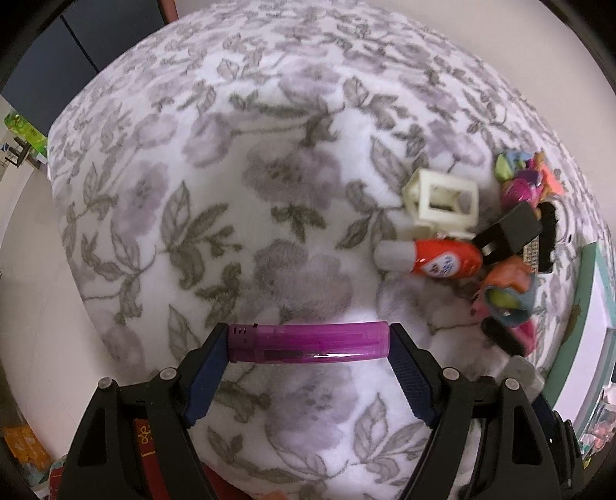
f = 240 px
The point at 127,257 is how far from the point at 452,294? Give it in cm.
24.5 centimeters

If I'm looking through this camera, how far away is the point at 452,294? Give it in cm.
14.5 centimeters or so.

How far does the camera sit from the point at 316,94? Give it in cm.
The depth is 17.6 centimeters.

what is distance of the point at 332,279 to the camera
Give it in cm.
14.6 centimeters from the camera.

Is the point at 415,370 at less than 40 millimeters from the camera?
No.

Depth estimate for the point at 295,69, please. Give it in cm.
Close to 18.4 centimeters.

